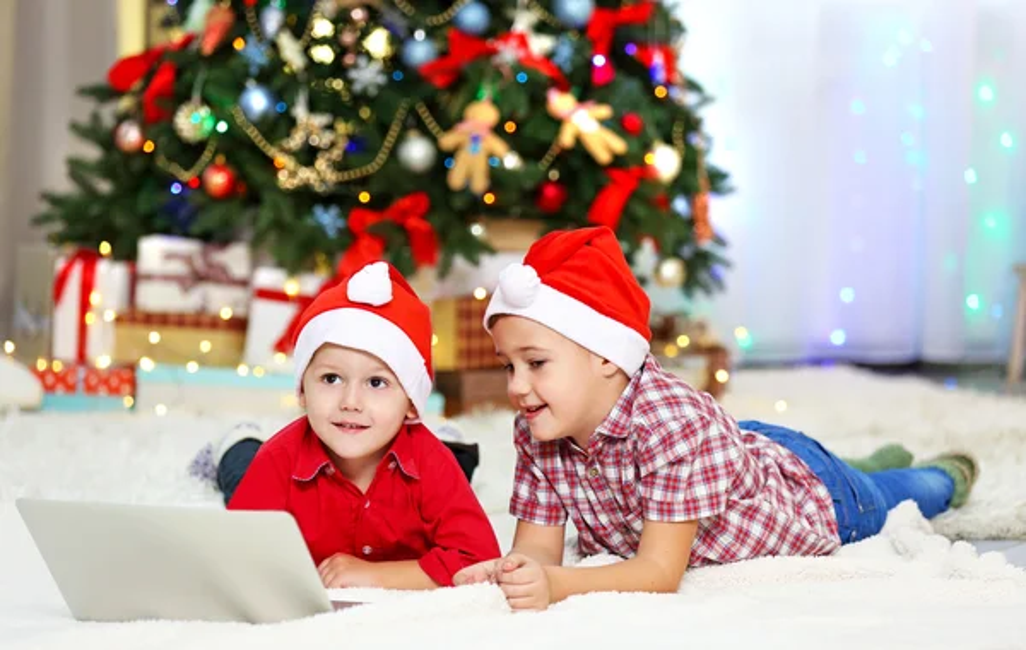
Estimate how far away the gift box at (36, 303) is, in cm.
397.9
